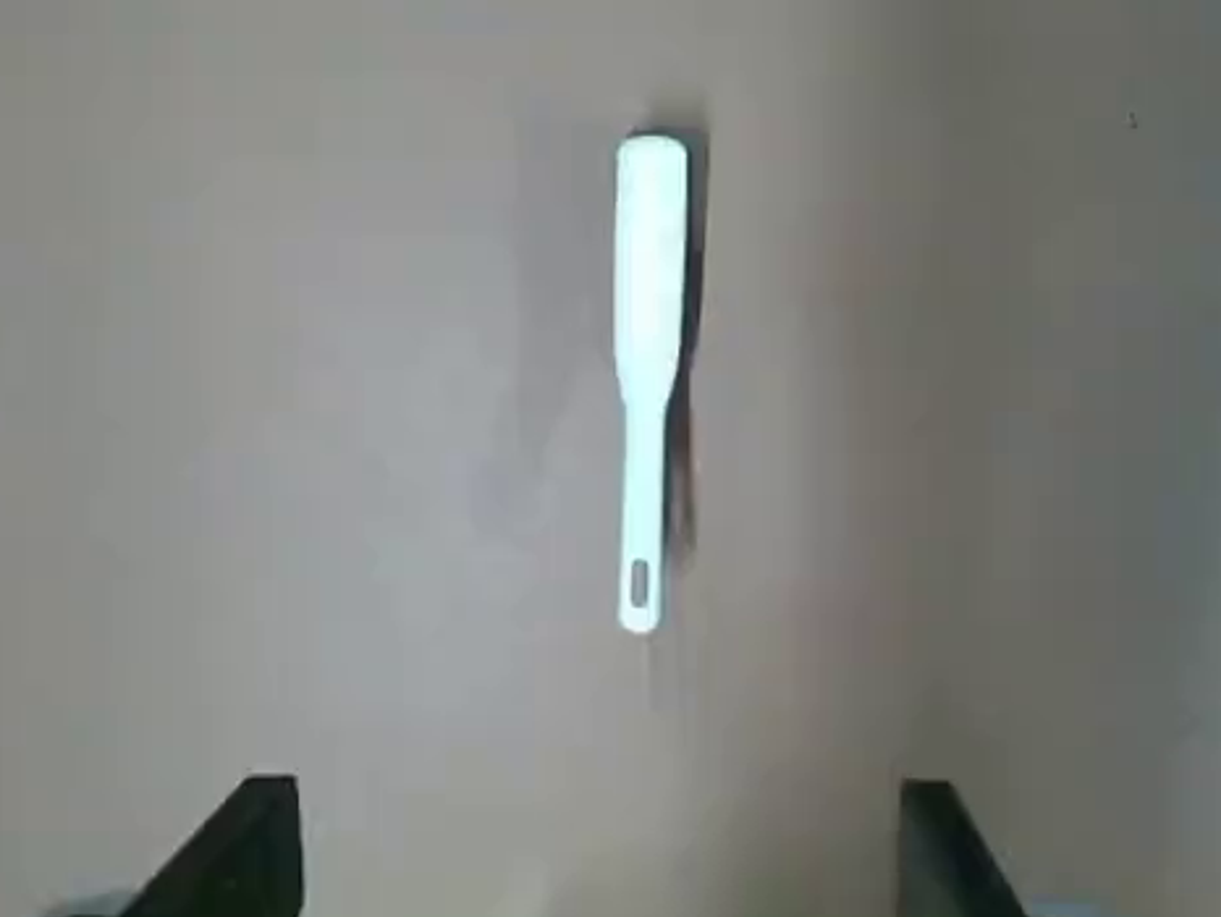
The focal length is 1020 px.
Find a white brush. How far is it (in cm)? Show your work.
Pixel: (651, 166)
Endpoints: (652, 134), (652, 630)
Size in the image = 630 − 134 = 496 px
Actual size ≈ 27.5 cm
Distance from the camera = focal length × actual size ÷ size in the image = 1020 × 27.5 ÷ 496 = 56.6 cm
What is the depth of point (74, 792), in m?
0.697
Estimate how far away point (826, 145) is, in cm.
59.9
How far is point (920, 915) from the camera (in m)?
0.133
